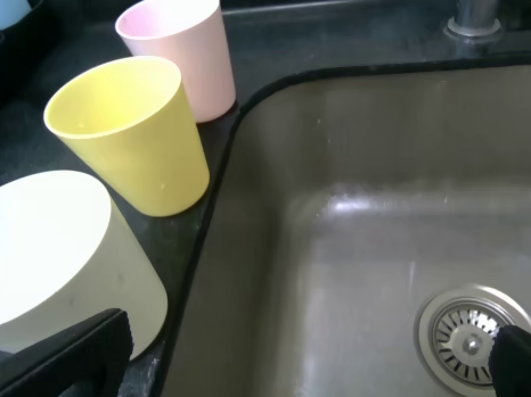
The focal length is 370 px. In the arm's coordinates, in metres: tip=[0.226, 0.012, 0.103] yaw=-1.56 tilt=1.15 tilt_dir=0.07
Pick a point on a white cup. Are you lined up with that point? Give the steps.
White cup: pixel (50, 265)
Going straight down, the gripper lands: below the picture
Gap right in the picture ≈ -0.102 m
Gap up in the picture ≈ 0.029 m
Picture right, in the arm's axes = (cos(yaw), sin(yaw)) = (cos(-1.56), sin(-1.56)) = (0.011, -1.000)
Picture up, in the arm's axes = (-sin(yaw), cos(yaw)) = (1.000, 0.011)
Move = gap right · picture right + gap up · picture up = -0.102 · (0.011, -1.000) + 0.029 · (1.000, 0.011) = (0.028, 0.102) m
New position = tip + move = (0.226, 0.012) + (0.028, 0.102) = (0.254, 0.114) m
Length of the move = √(0.028² + 0.102²) = 0.106 m
Lined up (within 0.02 m)? 0.106 ≥ 0.02, so no
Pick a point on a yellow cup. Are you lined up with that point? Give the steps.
Yellow cup: pixel (119, 114)
Going straight down, the gripper lands: below the picture
Gap right in the picture ≈ -0.137 m
Gap up in the picture ≈ 0.159 m
Picture right, in the arm's axes = (cos(yaw), sin(yaw)) = (cos(-1.56), sin(-1.56)) = (0.011, -1.000)
Picture up, in the arm's axes = (-sin(yaw), cos(yaw)) = (1.000, 0.011)
Move = gap right · picture right + gap up · picture up = -0.137 · (0.011, -1.000) + 0.159 · (1.000, 0.011) = (0.157, 0.139) m
New position = tip + move = (0.226, 0.012) + (0.157, 0.139) = (0.383, 0.151) m
Length of the move = √(0.157² + 0.139²) = 0.210 m
Lined up (within 0.02 m)? 0.210 ≥ 0.02, so no
